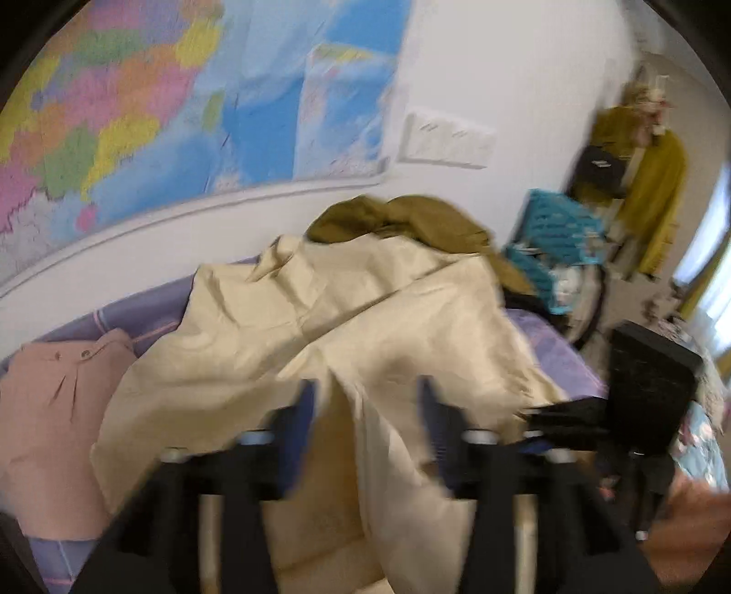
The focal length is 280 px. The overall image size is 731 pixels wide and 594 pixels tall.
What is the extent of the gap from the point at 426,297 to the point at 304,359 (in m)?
0.144

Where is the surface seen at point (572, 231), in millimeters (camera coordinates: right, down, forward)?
(587, -229, 611)

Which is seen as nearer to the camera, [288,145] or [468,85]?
[288,145]

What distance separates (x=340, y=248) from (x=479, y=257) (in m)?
0.172

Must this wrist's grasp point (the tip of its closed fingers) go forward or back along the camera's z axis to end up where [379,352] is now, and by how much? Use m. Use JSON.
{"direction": "forward", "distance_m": 0.129}

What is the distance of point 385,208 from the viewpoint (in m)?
0.347

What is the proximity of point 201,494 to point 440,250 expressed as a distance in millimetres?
338

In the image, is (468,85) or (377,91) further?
(468,85)

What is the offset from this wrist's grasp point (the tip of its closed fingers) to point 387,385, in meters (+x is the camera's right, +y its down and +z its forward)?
(0.020, 0.030, 0.110)

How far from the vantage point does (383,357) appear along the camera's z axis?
25.7 centimetres

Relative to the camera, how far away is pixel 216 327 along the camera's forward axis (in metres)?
0.264

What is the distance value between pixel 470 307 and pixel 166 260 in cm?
36.9

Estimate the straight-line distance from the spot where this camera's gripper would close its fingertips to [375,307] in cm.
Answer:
15.6

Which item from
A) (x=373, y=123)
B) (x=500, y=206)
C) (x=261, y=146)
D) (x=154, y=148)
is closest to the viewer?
(x=154, y=148)

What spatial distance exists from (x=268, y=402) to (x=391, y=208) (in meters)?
0.275

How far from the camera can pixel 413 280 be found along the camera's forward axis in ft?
0.984

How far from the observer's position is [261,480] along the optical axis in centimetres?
6.3

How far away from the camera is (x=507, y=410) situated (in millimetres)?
227

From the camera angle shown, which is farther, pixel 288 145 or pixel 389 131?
pixel 389 131

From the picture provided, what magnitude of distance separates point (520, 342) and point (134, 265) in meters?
0.463

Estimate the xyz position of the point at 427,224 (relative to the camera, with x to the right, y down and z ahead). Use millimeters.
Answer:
(82, -116, 351)

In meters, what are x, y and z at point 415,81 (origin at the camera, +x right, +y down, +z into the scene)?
(0.070, -0.323, 0.289)

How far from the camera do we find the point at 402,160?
0.378m

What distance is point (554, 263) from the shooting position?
0.686 metres

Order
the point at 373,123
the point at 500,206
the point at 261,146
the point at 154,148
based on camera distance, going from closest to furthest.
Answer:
the point at 154,148 < the point at 261,146 < the point at 373,123 < the point at 500,206

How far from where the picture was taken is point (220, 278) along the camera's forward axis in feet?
0.936

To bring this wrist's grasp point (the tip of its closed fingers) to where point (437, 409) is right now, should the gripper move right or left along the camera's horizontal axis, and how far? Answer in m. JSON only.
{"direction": "right", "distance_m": 0.026}
